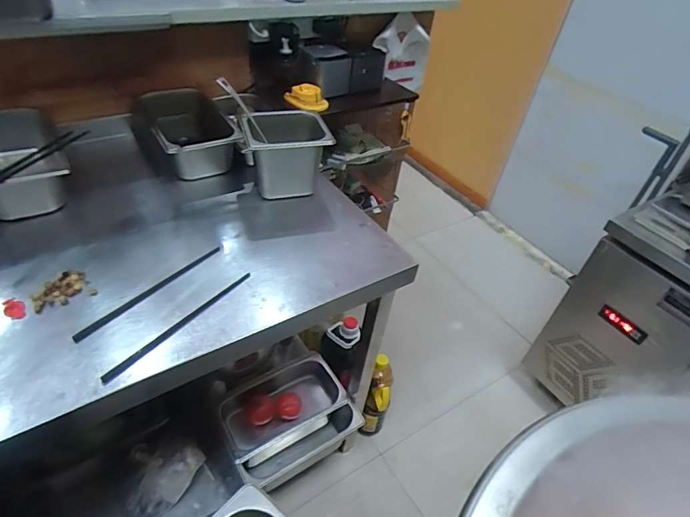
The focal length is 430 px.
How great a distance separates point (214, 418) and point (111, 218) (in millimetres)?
563

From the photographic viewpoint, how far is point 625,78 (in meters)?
1.66

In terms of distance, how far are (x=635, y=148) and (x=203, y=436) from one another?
190.7 centimetres

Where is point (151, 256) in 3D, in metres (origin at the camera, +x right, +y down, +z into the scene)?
(-0.340, -0.004, 0.764)

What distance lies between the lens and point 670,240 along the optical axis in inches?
40.89

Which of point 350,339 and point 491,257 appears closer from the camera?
point 350,339

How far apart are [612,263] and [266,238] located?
91.4cm

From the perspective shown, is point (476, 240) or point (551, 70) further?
point (476, 240)

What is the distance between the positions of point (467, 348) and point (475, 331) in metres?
0.11

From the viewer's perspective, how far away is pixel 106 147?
37.90 inches

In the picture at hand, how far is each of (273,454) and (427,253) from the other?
126.0 centimetres

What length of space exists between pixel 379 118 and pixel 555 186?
1.04m

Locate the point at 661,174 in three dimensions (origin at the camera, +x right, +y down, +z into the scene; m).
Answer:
(0.920, -0.243, 1.260)

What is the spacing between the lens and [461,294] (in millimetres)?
2027

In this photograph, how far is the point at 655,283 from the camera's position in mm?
1062

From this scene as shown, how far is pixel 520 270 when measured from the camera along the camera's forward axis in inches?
82.95

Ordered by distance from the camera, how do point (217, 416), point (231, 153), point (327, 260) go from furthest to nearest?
point (217, 416) → point (231, 153) → point (327, 260)

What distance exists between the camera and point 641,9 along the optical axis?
1.48 metres

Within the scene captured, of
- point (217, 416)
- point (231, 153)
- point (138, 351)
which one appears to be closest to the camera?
point (138, 351)

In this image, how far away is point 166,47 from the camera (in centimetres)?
91.3

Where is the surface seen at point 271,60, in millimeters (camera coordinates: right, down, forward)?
(-187, -504, 1107)

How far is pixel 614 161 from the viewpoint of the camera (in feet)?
6.05

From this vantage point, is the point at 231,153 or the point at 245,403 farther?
the point at 245,403
